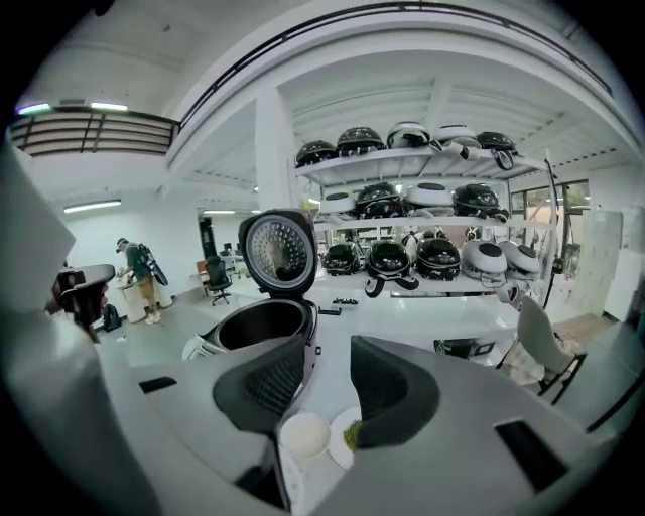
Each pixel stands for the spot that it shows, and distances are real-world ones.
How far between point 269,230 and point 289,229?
71 millimetres

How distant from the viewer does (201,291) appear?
355.2 cm

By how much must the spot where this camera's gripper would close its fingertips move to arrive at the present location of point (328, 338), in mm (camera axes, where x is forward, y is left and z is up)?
(1049, -21, -548)

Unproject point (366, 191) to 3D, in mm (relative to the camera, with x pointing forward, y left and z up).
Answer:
(961, -271, 486)

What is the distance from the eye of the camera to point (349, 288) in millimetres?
1087

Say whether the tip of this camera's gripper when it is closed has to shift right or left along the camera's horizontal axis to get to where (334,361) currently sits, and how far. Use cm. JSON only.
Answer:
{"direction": "right", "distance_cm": 6.0}

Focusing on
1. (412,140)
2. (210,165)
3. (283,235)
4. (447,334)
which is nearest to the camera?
(283,235)

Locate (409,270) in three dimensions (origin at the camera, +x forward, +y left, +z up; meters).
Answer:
(1.145, -0.675, -0.057)

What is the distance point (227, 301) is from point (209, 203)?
3.40m

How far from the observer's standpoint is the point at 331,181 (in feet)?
4.60

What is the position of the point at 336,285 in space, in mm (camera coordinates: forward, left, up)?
(1135, -74, -168)

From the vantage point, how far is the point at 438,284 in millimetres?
897

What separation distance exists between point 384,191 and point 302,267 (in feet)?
2.56

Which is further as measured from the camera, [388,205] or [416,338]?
[416,338]

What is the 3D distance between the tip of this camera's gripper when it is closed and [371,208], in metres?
0.94

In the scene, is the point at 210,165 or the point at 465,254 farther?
the point at 210,165

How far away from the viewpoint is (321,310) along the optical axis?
1069mm

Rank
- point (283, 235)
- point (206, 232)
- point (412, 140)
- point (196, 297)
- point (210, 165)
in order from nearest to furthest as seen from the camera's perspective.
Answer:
1. point (283, 235)
2. point (412, 140)
3. point (210, 165)
4. point (196, 297)
5. point (206, 232)

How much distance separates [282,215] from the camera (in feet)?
1.33

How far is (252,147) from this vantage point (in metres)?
2.00

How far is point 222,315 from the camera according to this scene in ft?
8.67

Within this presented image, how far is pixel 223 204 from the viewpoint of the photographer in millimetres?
4546

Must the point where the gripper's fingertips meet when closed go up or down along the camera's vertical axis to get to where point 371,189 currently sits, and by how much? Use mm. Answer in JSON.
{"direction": "up", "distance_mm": 545}

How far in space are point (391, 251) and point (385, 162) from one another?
2.084 ft

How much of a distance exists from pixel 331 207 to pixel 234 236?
593.5 cm

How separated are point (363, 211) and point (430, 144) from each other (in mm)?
604

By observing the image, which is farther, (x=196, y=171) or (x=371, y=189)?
(x=196, y=171)
